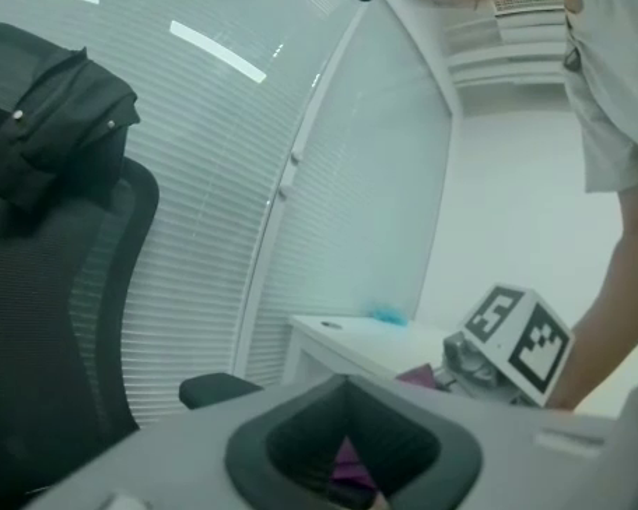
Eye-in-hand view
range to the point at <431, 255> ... 1.368 m
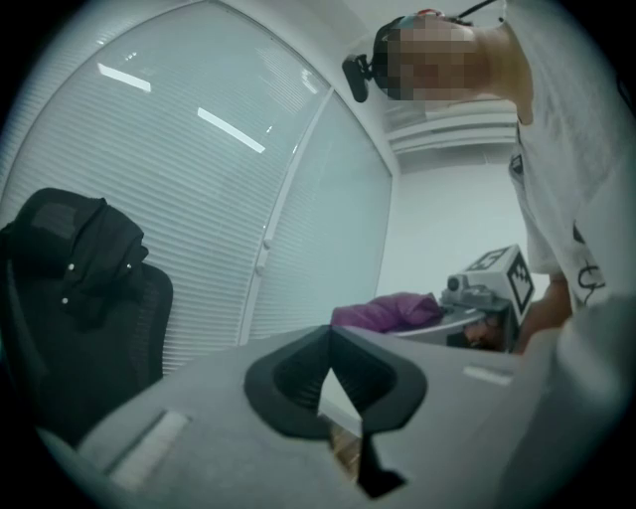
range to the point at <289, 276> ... 0.680 m
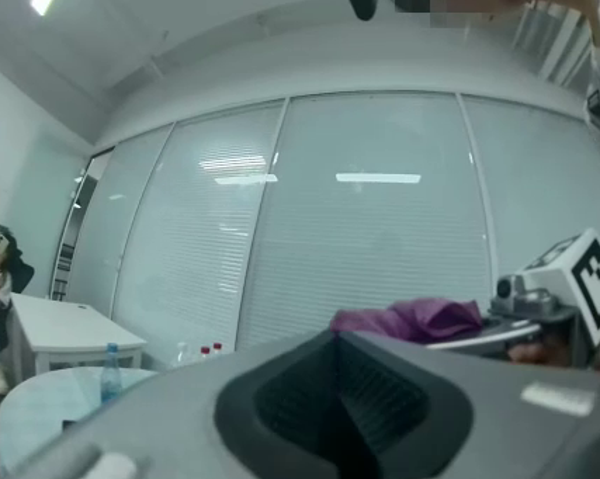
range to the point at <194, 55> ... 1.966 m
